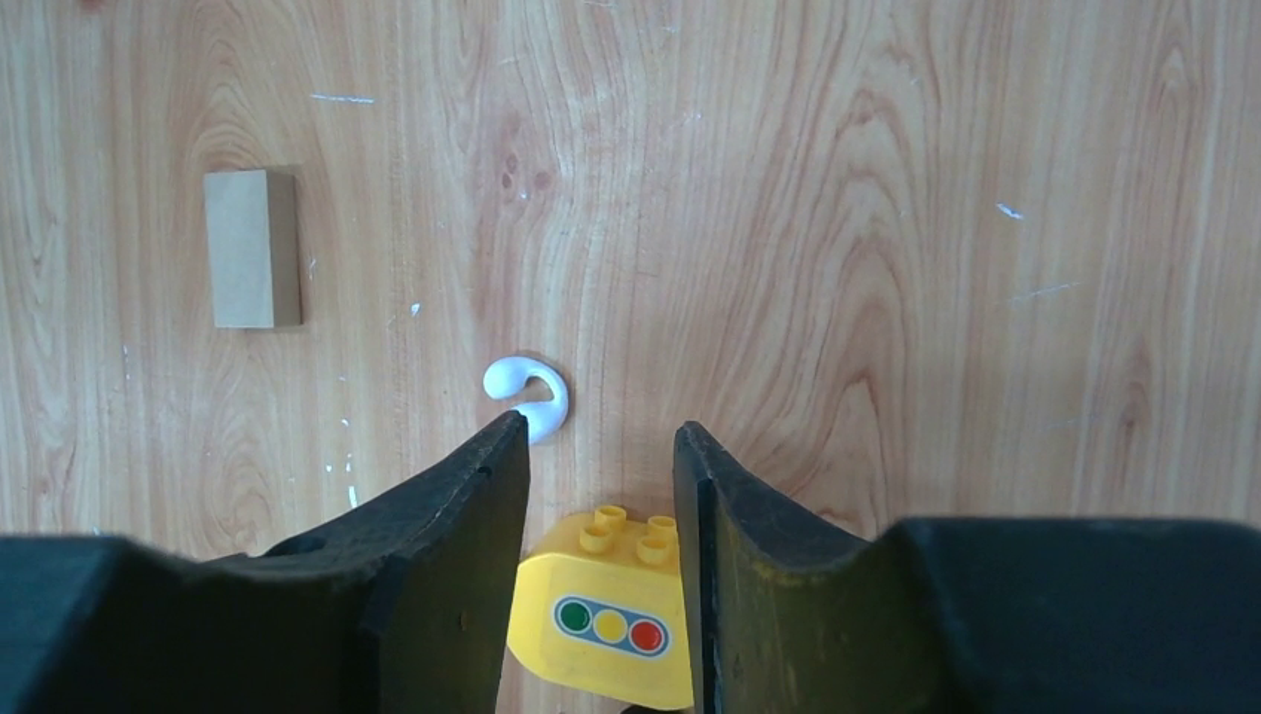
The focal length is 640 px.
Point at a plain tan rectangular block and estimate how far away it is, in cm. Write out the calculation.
Pixel: (252, 211)
Edge pixels: (248, 172), (258, 327)
Span in the image = √((258 - 248)² + (327 - 172)²) = 155 px
Real span ≈ 4.9 cm
Distance = focal length · real span / span in the image = 640 · 4.9 / 155 = 20.2 cm
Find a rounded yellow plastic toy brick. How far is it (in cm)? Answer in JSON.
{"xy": [597, 631], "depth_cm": 16.9}
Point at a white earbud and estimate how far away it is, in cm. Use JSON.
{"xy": [506, 378], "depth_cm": 19.1}
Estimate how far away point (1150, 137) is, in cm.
15.8
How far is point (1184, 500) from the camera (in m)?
0.165
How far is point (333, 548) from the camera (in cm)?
7.5
